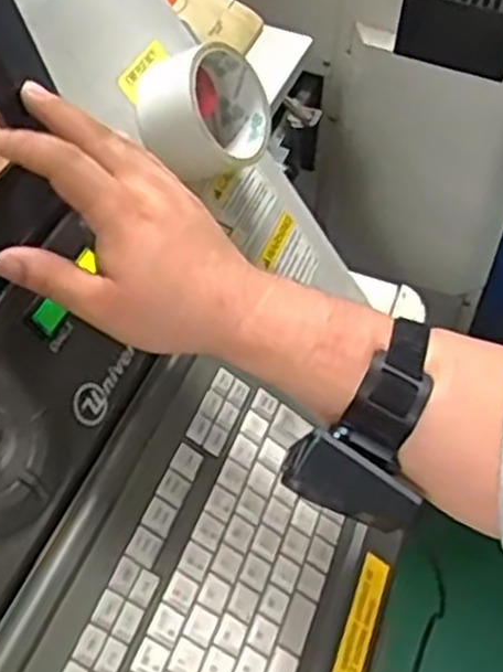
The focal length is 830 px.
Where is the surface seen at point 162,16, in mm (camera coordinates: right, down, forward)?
(-67, -236, 593)

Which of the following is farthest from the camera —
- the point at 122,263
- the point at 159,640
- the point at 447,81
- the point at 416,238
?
the point at 416,238

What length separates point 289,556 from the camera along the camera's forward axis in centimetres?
54.5

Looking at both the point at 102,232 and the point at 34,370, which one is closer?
the point at 102,232

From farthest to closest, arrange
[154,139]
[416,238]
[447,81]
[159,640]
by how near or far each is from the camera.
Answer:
1. [416,238]
2. [447,81]
3. [154,139]
4. [159,640]

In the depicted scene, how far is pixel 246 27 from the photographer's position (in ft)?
2.487

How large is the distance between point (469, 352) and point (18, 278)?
0.243 metres

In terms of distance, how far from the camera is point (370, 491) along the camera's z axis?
0.441 meters

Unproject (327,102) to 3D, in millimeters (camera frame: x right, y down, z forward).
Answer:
(96, -300, 1031)

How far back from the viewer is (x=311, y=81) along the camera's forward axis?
1.018 metres

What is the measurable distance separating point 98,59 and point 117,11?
4.1cm

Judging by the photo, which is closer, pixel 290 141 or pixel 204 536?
pixel 204 536

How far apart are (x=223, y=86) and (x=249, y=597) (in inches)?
13.61

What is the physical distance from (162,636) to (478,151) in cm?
71.5

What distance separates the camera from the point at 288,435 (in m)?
0.576

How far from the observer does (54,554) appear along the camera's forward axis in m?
0.473

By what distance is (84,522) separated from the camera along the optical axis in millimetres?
487

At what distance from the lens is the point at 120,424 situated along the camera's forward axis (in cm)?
51.8

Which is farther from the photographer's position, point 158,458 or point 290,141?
point 290,141

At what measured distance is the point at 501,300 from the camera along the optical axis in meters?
1.826

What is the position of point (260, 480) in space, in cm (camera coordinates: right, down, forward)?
(0.7, 9.1, 55.5)

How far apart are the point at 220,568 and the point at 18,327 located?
0.184 m

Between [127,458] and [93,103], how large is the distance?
0.229m
